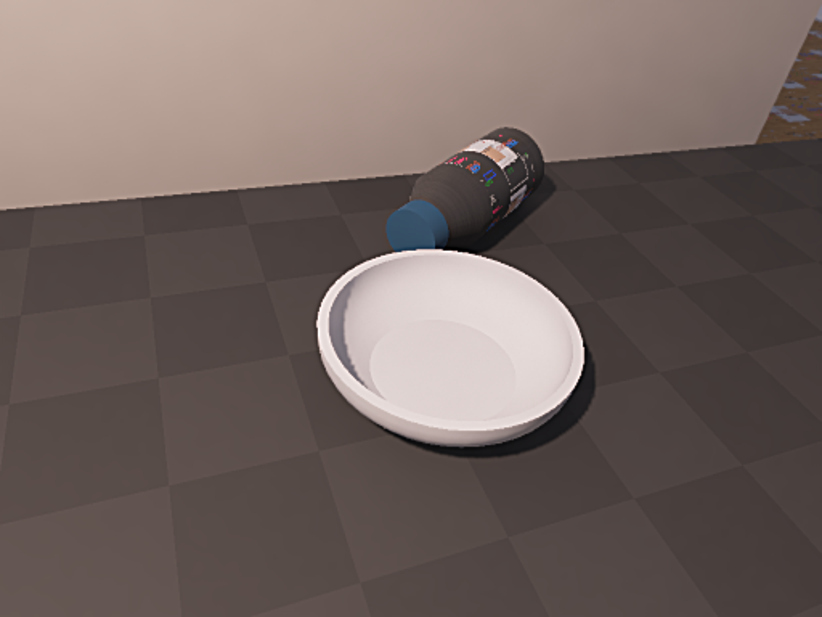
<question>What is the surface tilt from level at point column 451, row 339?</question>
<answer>0°.</answer>
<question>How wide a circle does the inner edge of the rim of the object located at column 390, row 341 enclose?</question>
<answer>10.2 centimeters.</answer>
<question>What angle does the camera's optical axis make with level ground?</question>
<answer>39°.</answer>
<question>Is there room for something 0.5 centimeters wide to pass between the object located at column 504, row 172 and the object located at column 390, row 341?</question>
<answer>Yes.</answer>
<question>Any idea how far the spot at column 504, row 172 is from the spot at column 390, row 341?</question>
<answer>12.4 centimeters.</answer>
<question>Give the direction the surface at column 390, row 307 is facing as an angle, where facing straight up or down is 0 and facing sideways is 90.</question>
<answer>36°.</answer>
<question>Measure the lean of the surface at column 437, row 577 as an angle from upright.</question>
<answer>90°.</answer>
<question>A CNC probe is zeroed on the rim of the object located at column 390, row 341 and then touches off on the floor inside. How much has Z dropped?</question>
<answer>2.5 centimeters.</answer>
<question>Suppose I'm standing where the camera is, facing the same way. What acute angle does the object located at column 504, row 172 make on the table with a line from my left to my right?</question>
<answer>56°.</answer>
